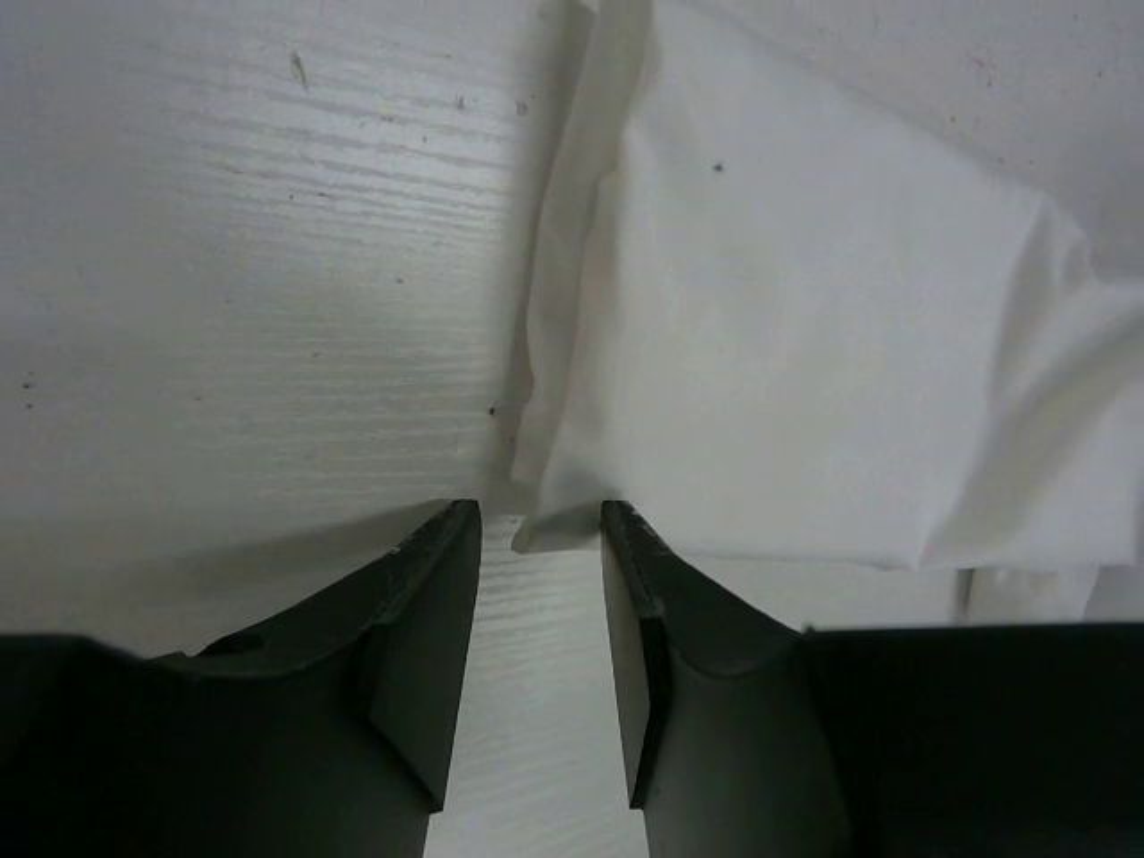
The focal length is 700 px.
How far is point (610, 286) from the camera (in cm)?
14.8
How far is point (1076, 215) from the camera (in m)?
0.259
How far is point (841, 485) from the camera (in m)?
0.204
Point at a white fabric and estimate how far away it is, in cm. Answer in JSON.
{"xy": [824, 340], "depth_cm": 18.8}
